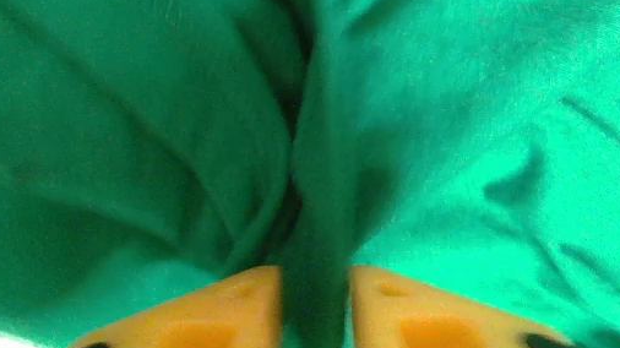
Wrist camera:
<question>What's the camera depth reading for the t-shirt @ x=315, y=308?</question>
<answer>~9 centimeters</answer>
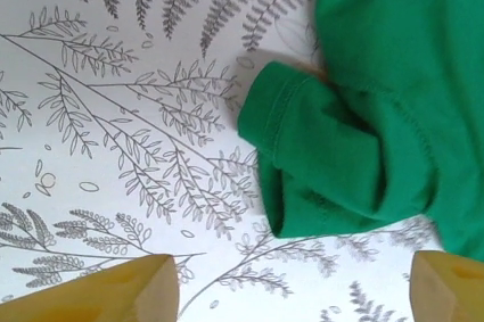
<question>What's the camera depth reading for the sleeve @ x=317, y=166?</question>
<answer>~19 centimeters</answer>
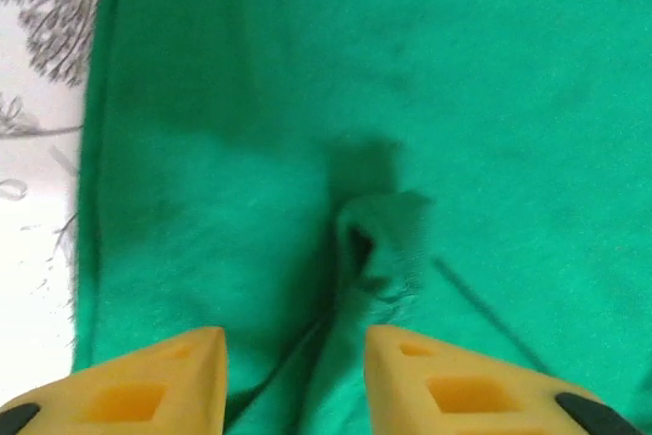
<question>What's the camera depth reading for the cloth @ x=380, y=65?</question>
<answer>~14 centimeters</answer>
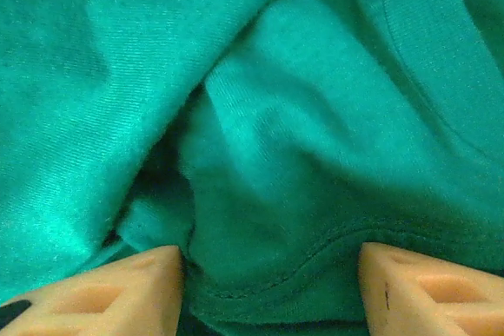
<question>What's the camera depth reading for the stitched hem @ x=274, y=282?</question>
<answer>~9 centimeters</answer>
